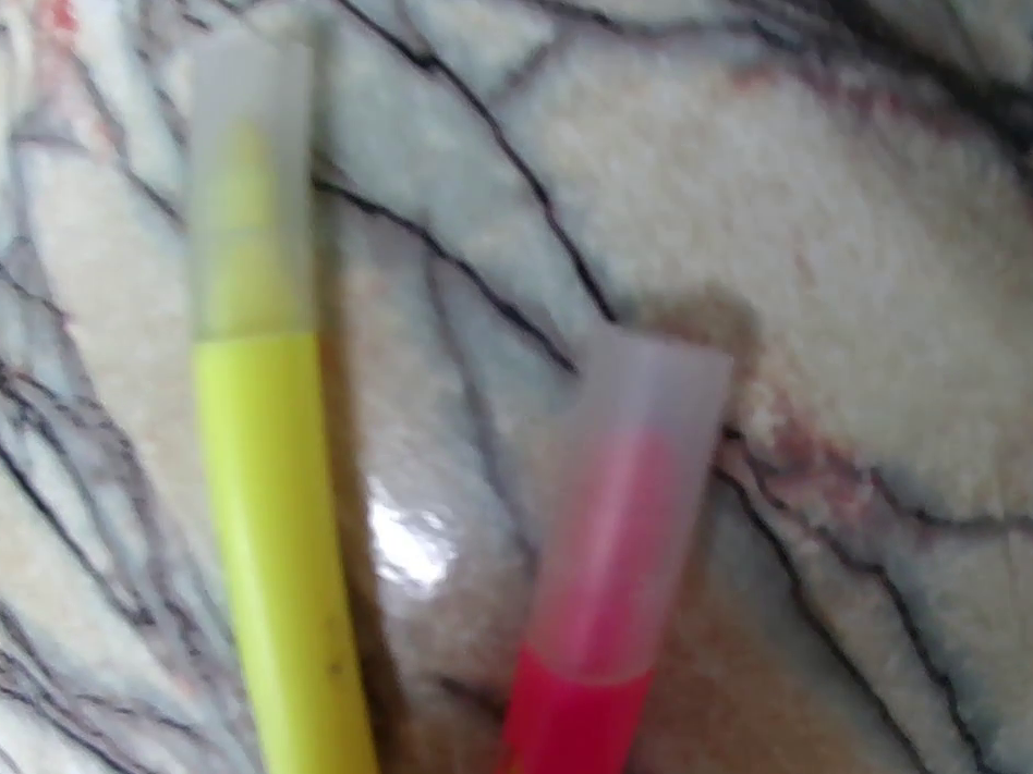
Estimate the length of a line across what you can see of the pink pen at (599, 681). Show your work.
Physical size ~ 1.4 cm
Opposite edges: (517, 663), (646, 692)
Size in the image = sqrt((646 - 517)**2 + (692 - 663)**2) = 132 px
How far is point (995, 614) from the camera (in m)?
0.081
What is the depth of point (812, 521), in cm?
8.2
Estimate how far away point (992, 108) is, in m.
0.069
